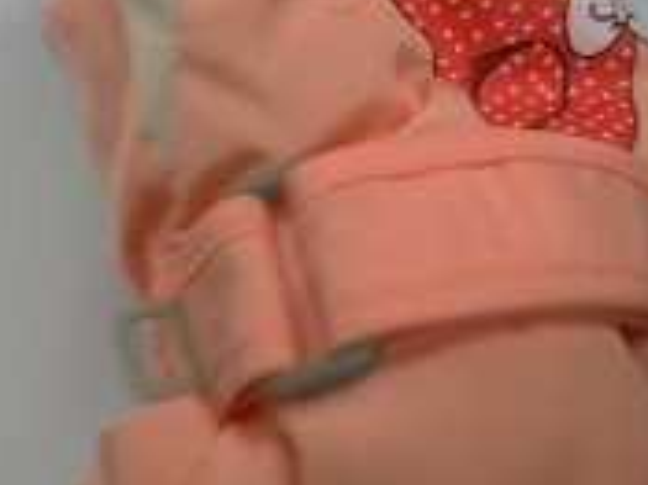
1. I want to know how far pixel <46, 194> is from the peach glove at <435, 401>. In millimeters, please. Tell me briefly.
Measured point to point, pixel <46, 194> and the peach glove at <435, 401> are 117 mm apart.
2. Pixel <490, 157> — depth (millimeters)? Tell me briefly.
The distance between the lens and pixel <490, 157> is 102 mm.
3. Measure the straight-line distance from pixel <253, 90> to pixel <446, 38>. In millimeters, please. Tell me briefly.
Going straight from pixel <253, 90> to pixel <446, 38> covers 29 mm.
4. How far is pixel <16, 79> to pixel <490, 157> (millimeters)? Tell me briefly.
Measured in 3D, the distance from pixel <16, 79> to pixel <490, 157> is 127 mm.
5. how far away is pixel <298, 435> from pixel <642, 257>
In millimeters, please. Tell me briefly.
Straight-line distance, pixel <642, 257> to pixel <298, 435>: 47 mm.
6. The peach glove at <435, 401> — depth (millimeters)? Tell me briefly.
The camera sees the peach glove at <435, 401> at a depth of 88 mm.
7. Please tell me the depth of pixel <253, 90> as seen from the camera. In millimeters, please. Tell me briefly.
Pixel <253, 90> is at a depth of 112 mm.
8. What's the depth of pixel <16, 79> in this frame (millimeters)? Tell me briefly.
Pixel <16, 79> appears at a camera distance of 185 mm.
